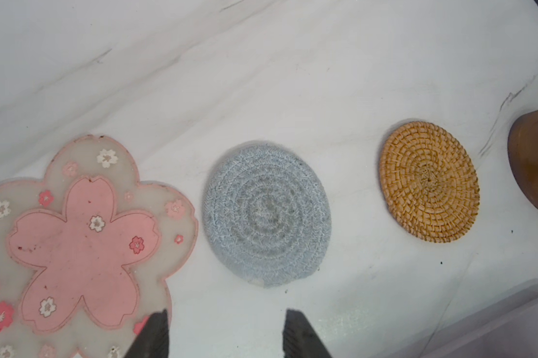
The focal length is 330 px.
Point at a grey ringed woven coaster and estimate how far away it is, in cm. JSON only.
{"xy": [266, 207], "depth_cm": 26.3}
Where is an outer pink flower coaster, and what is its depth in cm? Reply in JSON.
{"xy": [75, 244], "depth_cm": 22.8}
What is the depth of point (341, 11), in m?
0.338
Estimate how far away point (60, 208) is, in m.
0.232
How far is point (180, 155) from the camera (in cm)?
26.2
